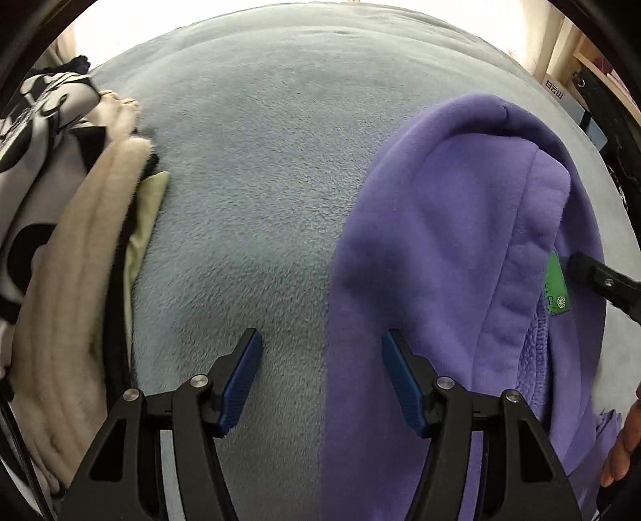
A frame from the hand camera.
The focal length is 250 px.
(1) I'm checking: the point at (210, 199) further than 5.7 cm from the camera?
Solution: Yes
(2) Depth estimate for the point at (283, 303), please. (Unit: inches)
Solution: 4.7 in
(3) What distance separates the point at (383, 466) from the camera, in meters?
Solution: 0.093 m
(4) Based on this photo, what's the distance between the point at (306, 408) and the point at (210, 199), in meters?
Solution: 0.131 m
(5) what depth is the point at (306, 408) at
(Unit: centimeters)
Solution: 10.4 cm
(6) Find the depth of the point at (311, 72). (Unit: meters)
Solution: 0.181 m
